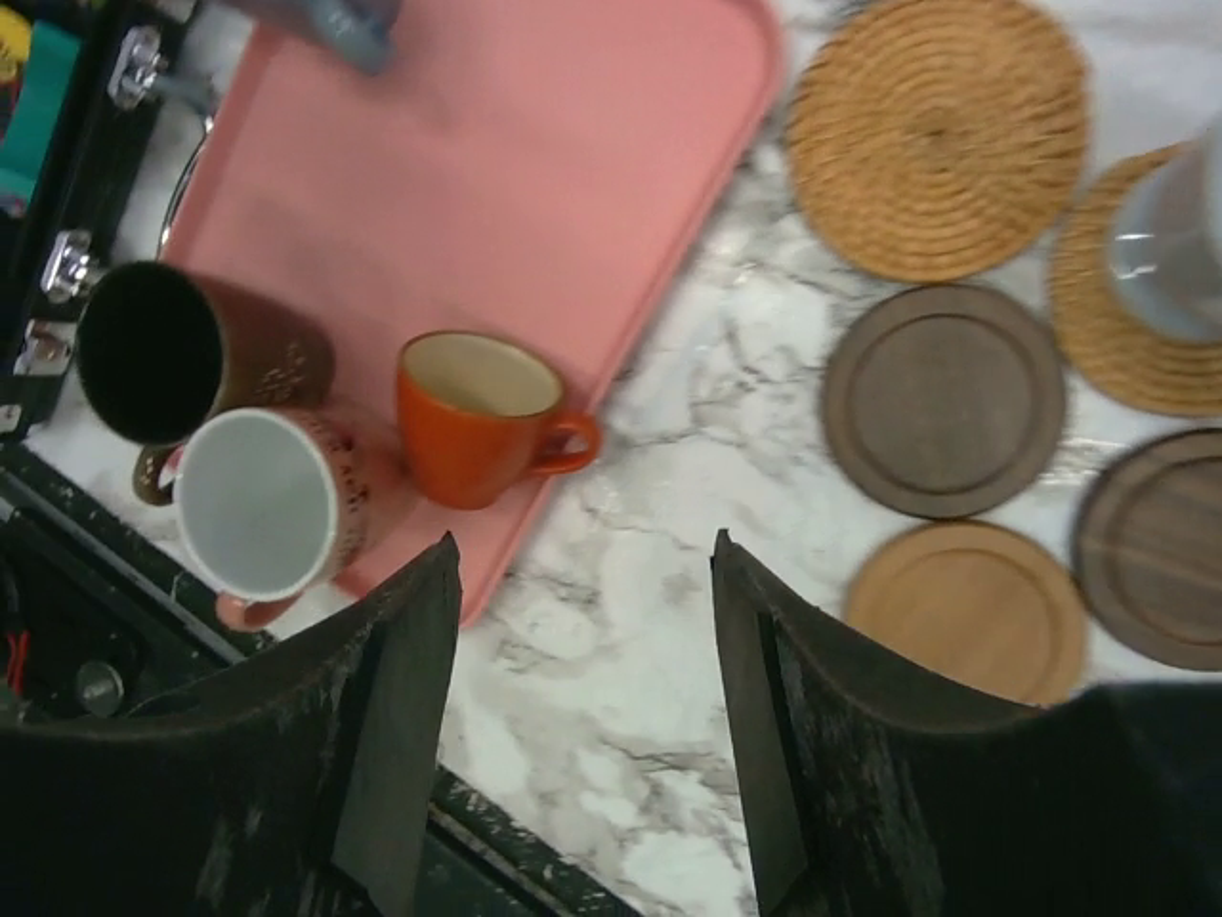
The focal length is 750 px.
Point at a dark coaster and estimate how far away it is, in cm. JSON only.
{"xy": [940, 400], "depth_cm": 28.5}
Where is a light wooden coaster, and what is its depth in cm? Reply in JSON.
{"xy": [965, 612], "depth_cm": 29.1}
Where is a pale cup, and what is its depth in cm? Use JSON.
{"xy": [1175, 230], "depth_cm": 21.1}
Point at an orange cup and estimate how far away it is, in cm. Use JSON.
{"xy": [480, 409], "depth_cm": 27.6}
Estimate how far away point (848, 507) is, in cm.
30.3
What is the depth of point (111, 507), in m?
0.390
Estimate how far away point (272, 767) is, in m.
0.068
